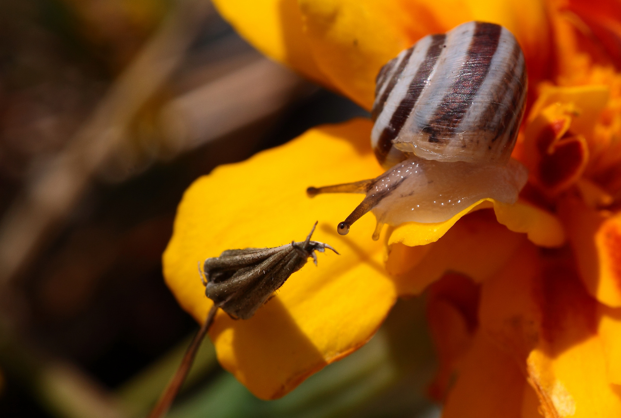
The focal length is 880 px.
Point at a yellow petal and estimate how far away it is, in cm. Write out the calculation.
Position in the image: (275, 221)
Edge pixels: (272, 397), (300, 136)
Size in pixels = √((300 - 272)² + (397 - 136)²) = 262 px
Real size ≈ 1.6 cm
Distance from the camera = focal length · real size / size in pixels = 880 · 1.6 / 262 = 5.4 cm
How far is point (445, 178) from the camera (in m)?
0.055
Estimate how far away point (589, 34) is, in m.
0.060
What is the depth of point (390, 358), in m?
0.065
